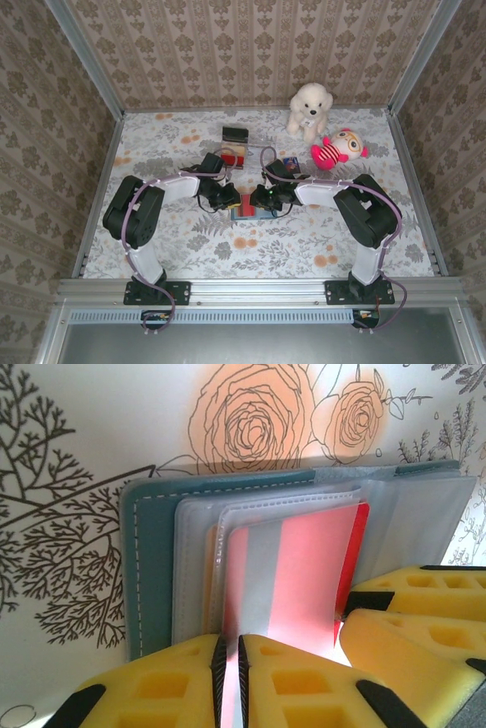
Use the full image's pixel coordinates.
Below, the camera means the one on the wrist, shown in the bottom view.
1. What's the approach-axis offset to the red card seen at (313, 570) from the fingertips?
~0.6 in
2. Am I to the right of the red card seen at (313, 570), meaning I should slide left? Reply YES or NO.
NO
3. For the gripper to line up with the red card seen at (313, 570), what vertical move in the gripper's frame is needed?
0.6 in up
